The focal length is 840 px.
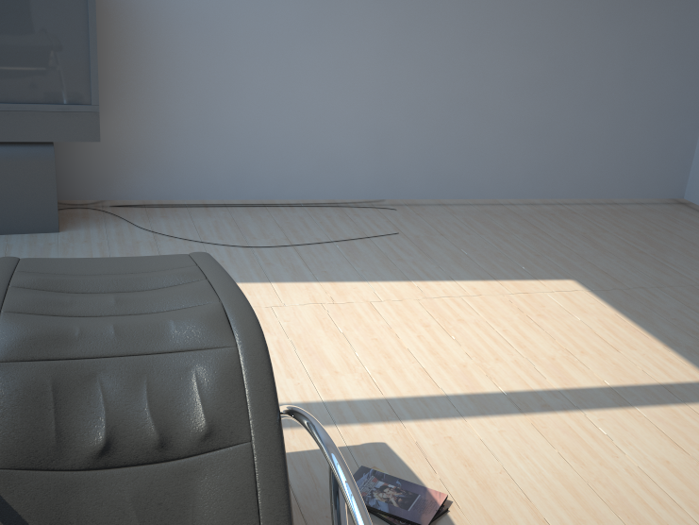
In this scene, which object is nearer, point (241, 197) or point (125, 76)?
point (125, 76)

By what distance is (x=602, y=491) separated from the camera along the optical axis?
109 inches

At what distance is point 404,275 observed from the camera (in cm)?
456

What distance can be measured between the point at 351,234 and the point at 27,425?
3.38 metres

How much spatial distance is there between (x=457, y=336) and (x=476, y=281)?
0.75 m

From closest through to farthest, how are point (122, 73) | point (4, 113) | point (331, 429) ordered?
point (331, 429), point (4, 113), point (122, 73)

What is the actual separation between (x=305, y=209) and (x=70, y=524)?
3.86 m

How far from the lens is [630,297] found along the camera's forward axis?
452cm

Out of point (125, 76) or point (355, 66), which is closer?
point (125, 76)

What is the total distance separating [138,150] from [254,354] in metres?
3.36

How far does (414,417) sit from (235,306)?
3.81 feet

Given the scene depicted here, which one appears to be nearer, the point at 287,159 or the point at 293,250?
the point at 293,250

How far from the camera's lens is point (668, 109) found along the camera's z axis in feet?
20.4

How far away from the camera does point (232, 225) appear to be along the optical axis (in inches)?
201

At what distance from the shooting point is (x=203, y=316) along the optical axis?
218cm

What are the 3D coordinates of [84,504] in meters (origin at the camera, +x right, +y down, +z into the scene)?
(-0.57, 0.53, 1.83)

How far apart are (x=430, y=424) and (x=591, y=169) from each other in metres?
3.67

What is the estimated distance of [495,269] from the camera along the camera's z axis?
187 inches

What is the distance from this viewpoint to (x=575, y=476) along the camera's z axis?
2.85 metres

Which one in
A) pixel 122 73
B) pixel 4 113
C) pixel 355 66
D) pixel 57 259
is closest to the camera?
pixel 57 259

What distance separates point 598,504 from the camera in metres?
2.71

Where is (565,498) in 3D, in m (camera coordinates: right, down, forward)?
(0.72, 0.79, 2.73)

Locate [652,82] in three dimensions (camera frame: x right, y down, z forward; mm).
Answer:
(2224, -1321, 6086)
